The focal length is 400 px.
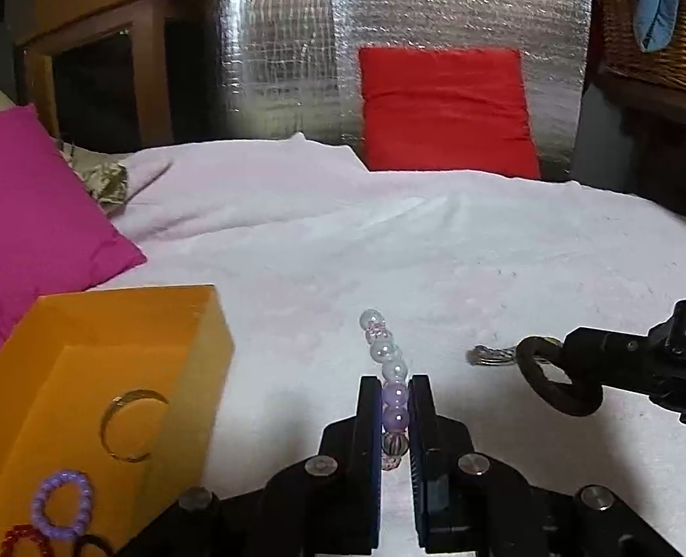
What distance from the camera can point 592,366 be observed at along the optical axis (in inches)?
5.96

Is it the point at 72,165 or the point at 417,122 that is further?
the point at 417,122

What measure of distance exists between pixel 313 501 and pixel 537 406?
24.1cm

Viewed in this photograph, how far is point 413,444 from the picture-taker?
0.095m

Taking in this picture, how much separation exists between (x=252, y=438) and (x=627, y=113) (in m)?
1.255

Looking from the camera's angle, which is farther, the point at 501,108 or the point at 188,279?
the point at 501,108

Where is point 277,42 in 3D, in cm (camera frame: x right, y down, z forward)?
(-18.6, -61.0, 91.1)

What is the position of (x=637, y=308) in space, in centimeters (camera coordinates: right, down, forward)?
(30.9, 3.1, 34.1)

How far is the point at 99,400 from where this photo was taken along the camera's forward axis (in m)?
0.278

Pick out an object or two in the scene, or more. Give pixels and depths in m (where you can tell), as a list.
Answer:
- red cushion (446,116): 0.818 m
- orange box (60,359): 0.323 m
- gold bangle (133,424)
- pale pink bedspread (519,241): 0.477 m
- black hair tie (93,552)
- wicker basket (682,38): 0.457 m

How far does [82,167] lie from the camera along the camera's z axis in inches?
26.39

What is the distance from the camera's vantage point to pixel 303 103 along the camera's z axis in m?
1.002

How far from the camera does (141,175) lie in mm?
597

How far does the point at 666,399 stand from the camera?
13.4 centimetres

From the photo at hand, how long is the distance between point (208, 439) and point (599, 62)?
1216 mm

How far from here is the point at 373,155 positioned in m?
0.829

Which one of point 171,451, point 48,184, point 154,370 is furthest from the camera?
point 48,184

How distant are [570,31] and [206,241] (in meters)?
1.008
